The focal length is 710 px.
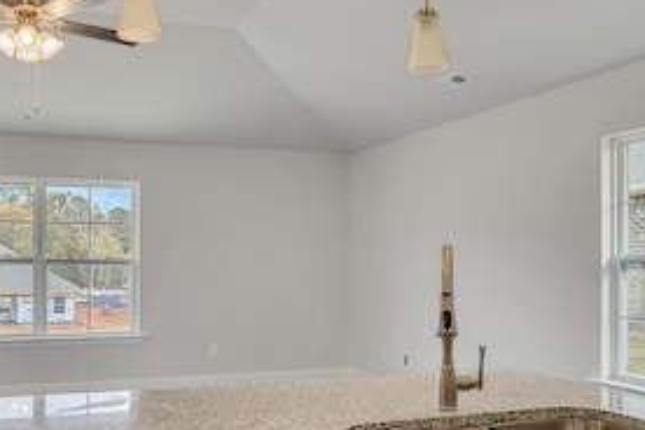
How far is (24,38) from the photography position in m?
3.14

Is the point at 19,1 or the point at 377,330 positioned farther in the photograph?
the point at 377,330

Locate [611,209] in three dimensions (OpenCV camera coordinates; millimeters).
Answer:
(1685, -20, 4301)

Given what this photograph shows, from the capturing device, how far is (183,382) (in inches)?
255

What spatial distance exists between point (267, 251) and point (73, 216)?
1876 millimetres

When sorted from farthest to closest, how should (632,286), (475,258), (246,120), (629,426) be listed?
(246,120), (475,258), (632,286), (629,426)

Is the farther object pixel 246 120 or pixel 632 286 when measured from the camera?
pixel 246 120

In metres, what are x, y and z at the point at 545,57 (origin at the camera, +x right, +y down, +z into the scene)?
(1.29, -0.91, 4.30)

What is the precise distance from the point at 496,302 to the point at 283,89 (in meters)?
2.42

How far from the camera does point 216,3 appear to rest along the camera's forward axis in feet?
15.1

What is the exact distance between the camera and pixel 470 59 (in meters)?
4.55

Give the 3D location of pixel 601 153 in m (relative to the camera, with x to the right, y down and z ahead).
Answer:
(1.62, -0.35, 4.31)

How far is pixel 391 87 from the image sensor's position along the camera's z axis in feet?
17.5

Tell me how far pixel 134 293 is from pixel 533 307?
356 cm

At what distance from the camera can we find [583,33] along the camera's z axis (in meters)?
3.96

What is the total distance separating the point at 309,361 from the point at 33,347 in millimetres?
2651

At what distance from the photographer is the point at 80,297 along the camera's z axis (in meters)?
6.26

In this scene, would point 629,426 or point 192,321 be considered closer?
point 629,426

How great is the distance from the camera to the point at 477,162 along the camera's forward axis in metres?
5.37

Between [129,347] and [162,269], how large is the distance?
2.55 feet

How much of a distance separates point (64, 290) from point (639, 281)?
463 centimetres

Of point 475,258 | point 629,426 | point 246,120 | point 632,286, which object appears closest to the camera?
point 629,426

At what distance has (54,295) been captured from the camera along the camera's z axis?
20.2 feet
